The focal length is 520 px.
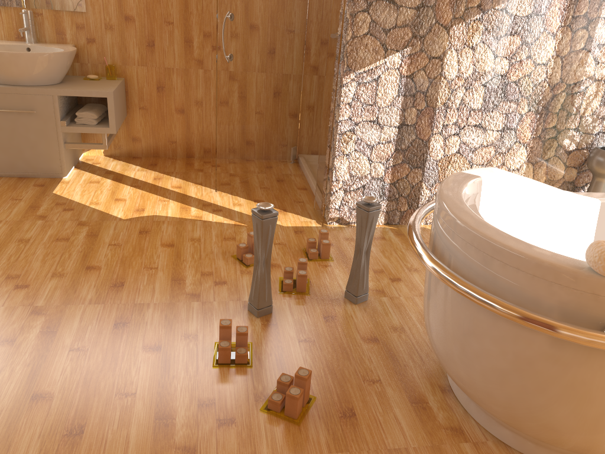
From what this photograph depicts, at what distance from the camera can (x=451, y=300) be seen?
153 centimetres

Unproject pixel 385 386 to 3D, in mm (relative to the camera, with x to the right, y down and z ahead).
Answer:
(290, 557, 1831)

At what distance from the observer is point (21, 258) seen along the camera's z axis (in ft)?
7.99

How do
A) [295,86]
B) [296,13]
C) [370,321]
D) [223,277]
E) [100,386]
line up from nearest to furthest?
[100,386] → [370,321] → [223,277] → [296,13] → [295,86]

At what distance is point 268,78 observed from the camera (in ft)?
11.4

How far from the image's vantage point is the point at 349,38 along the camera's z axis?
2594mm

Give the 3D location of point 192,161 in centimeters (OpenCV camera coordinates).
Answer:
(-82, -49, 392)

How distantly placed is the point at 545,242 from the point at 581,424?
0.82 m

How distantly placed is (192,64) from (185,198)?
1084 millimetres

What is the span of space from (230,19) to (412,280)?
1776 mm

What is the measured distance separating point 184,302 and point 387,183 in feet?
4.45

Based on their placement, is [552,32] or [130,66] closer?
[552,32]

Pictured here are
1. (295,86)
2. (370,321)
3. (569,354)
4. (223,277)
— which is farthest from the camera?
(295,86)

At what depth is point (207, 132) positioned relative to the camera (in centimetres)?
393

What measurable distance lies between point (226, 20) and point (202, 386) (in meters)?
2.08

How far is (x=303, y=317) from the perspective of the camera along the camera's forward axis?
2.18 metres

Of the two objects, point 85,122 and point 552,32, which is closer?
point 552,32

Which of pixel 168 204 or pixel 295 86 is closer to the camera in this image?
pixel 168 204

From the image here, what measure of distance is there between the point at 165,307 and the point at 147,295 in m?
0.13

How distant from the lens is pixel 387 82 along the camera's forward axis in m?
2.72

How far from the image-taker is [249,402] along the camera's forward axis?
1712mm

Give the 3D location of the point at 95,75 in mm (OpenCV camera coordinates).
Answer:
(-1400, -1020, 3542)

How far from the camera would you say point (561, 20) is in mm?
2727
